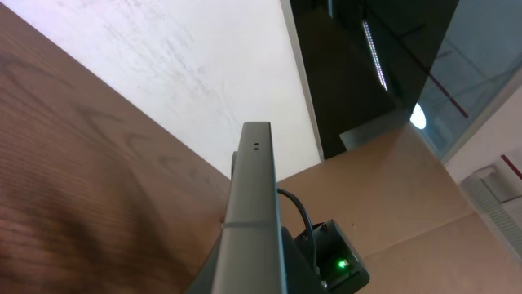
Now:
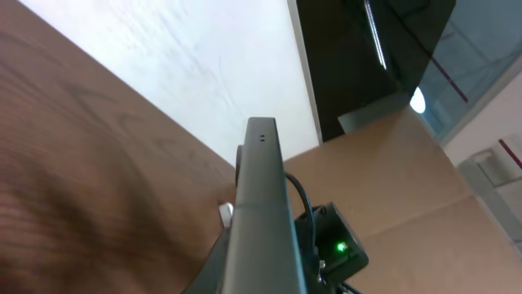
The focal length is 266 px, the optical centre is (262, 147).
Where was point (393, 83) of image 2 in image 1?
[393, 100]
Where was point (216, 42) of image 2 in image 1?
[219, 65]
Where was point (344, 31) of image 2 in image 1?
[342, 53]
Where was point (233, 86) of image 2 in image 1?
[236, 106]
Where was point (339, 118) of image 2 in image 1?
[341, 136]
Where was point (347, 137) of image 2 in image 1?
[348, 154]
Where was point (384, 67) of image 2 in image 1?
[384, 87]
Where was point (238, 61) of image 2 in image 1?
[240, 82]
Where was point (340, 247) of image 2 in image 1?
[341, 265]
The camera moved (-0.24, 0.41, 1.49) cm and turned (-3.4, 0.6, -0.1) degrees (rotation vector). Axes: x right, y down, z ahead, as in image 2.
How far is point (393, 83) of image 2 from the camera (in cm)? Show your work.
Same point in image 1: (393, 100)
Lens distortion: small
With the camera's turn undone = (393, 100) rotated by (3.4, -0.6, 0.1) degrees = (391, 84)
Shift in x = 391 − 393 = -2 px, too small to triangulate
Depth by eye ≈ 93.0 cm
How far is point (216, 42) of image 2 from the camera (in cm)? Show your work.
Same point in image 1: (219, 65)
Lens distortion: small
With the camera's turn undone = (219, 65) rotated by (3.4, -0.6, 0.1) degrees = (215, 47)
Shift in y = 47 − 42 = 5 px, too small to triangulate
Depth by eye ≈ 52.7 cm
